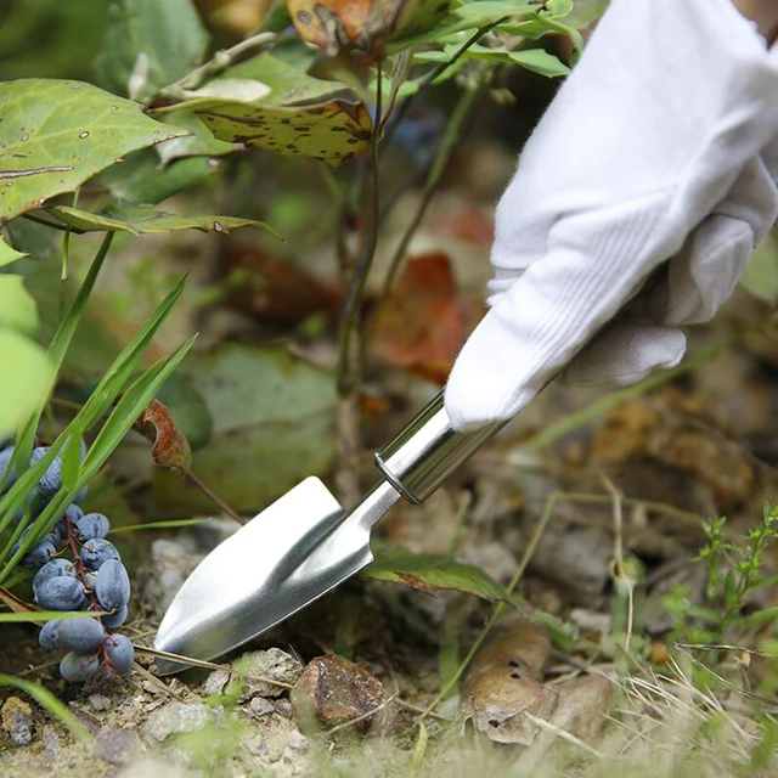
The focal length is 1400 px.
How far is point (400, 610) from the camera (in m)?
0.51
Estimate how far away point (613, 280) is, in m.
0.40
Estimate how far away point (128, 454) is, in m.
0.57
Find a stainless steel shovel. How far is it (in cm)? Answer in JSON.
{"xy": [305, 543], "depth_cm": 46.4}
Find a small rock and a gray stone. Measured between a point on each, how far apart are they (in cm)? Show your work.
Small rock: pixel (334, 694), depth ≈ 43.4 cm
Gray stone: pixel (176, 720), depth ≈ 42.0 cm
Offset in the image plane ≈ 4.7 cm
Depth offset = 43.4 - 42.0 = 1.4 cm
Straight-line distance = √(offset in the image plane² + depth offset²) = √(4.7² + 1.4²) = 4.9 cm
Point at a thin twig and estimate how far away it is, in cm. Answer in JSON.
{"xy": [355, 326], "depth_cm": 55.6}
